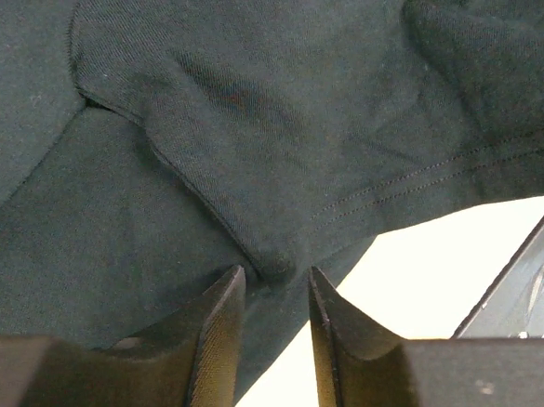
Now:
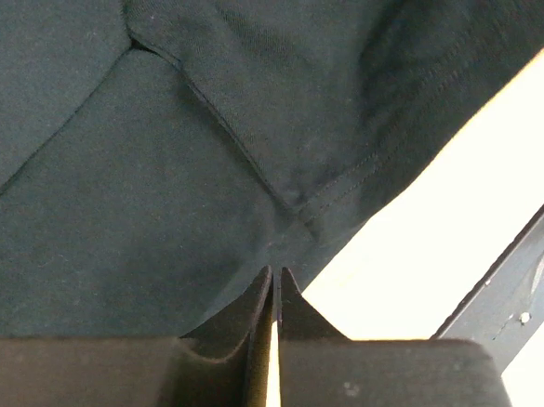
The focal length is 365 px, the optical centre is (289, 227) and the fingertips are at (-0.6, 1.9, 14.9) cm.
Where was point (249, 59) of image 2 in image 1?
[218, 114]
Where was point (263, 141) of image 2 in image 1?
[235, 202]
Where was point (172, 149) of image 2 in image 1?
[139, 208]
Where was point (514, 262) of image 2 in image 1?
[511, 282]
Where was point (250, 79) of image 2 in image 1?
[219, 135]
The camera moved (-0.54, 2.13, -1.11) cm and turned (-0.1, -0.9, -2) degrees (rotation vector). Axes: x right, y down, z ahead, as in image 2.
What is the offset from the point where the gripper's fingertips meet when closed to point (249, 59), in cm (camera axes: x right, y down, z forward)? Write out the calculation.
Match in image 1: (218, 114)
Lens distortion: small
Without the rotation = (218, 114) rotated by (0.1, 0.9, 2) degrees = (228, 111)
Shift in y = 111 - 59 = 52 px
Pixels from centre = 111 - 227 = -116 px
Depth = (focal length * move down - pixels from centre * move ahead) / shift = (365 * 2.13 - (-116) * (-1.11)) / 52 = (777.45 - 128.76) / 52 = 648.69 / 52 = 12.5 cm
Right of the camera = (x - centre x) * depth / focal length = (249 - 289) * 12.5 / 365 = -1.4 cm
Down from the camera = (y - centre y) * depth / focal length = (59 - 227) * 12.5 / 365 = -5.8 cm
From the fingertips = (right, down, depth) - fingertips = (-1.4, -5.8, 12.5) - (-0.6, 1.9, 14.9) = (-0.8, -7.7, -2.4) cm
Would closing now pinch that exact spot? no
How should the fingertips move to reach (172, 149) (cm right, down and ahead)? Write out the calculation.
Match in image 1: (139, 208)
Lens distortion: small
Without the rotation = (139, 208) rotated by (0.1, 0.9, 2) degrees = (146, 202)
Shift in y = 202 - 149 = 53 px
Pixels from centre = 202 - 227 = -25 px
Depth = (focal length * move down - pixels from centre * move ahead) / shift = (365 * 2.13 - (-25) * (-1.11)) / 53 = (777.45 - 27.75) / 53 = 749.7 / 53 = 14.1 cm
Right of the camera = (x - centre x) * depth / focal length = (172 - 289) * 14.1 / 365 = -4.5 cm
Down from the camera = (y - centre y) * depth / focal length = (149 - 227) * 14.1 / 365 = -3.0 cm
From the fingertips = (right, down, depth) - fingertips = (-4.5, -3.0, 14.1) - (-0.6, 1.9, 14.9) = (-3.9, -4.9, -0.8) cm
Would closing now pinch that exact spot? no
